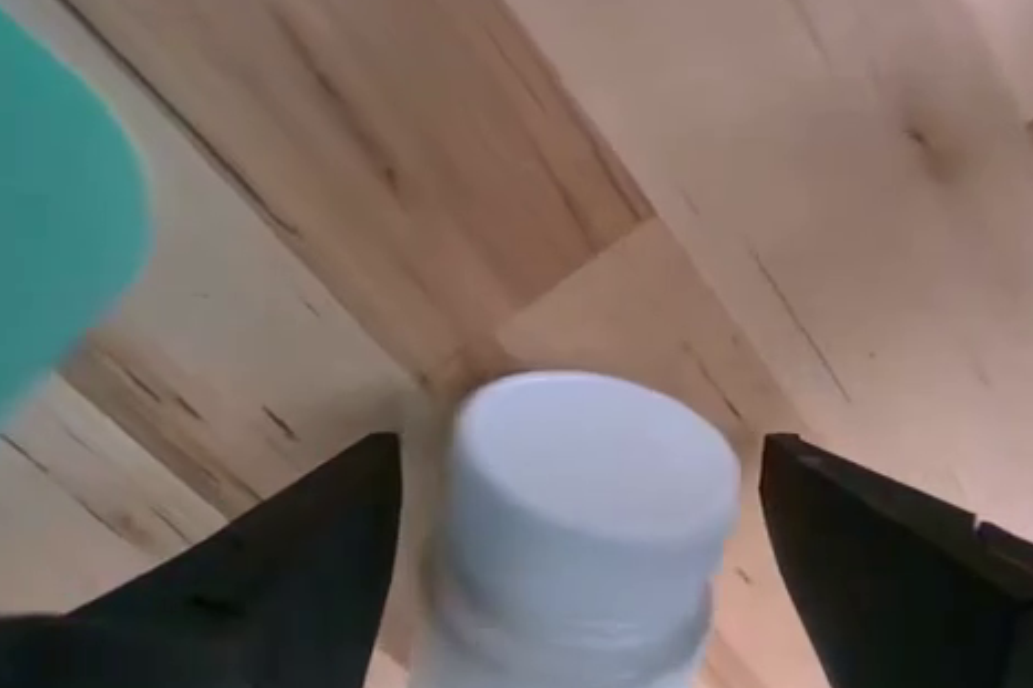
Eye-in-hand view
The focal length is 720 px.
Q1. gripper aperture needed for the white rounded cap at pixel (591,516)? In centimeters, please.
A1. Around 4.1 centimeters, I'd say.

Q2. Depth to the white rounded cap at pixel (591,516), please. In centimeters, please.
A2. Estimated at 9.7 centimeters.

